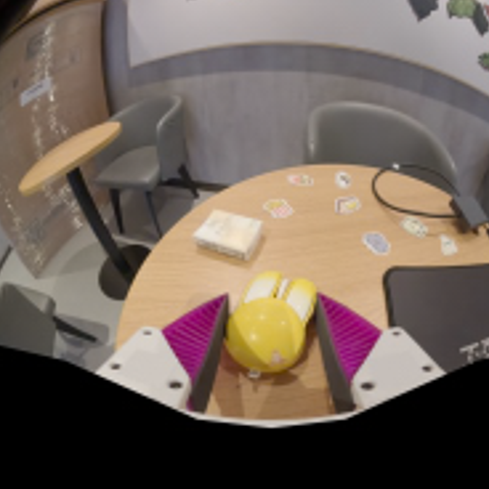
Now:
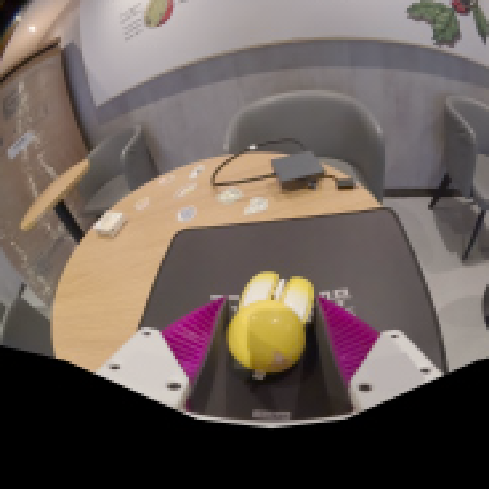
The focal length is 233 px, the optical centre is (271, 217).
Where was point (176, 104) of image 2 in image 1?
[229, 84]
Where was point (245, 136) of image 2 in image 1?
[323, 139]
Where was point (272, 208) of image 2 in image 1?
[461, 251]
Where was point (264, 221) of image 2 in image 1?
[465, 267]
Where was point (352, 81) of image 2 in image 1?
[418, 107]
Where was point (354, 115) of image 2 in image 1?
[427, 145]
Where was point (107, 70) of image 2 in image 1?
[155, 29]
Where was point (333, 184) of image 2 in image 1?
[485, 231]
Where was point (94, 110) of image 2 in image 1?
[127, 69]
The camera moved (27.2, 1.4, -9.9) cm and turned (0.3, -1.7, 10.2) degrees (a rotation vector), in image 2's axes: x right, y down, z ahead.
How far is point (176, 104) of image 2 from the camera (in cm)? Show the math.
Same point in image 1: (229, 84)
Lens distortion: too large to triangulate
Depth by eye ≈ 128.9 cm
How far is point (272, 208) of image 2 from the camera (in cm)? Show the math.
Same point in image 1: (461, 251)
Lens distortion: too large to triangulate
Depth by eye ≈ 32.7 cm
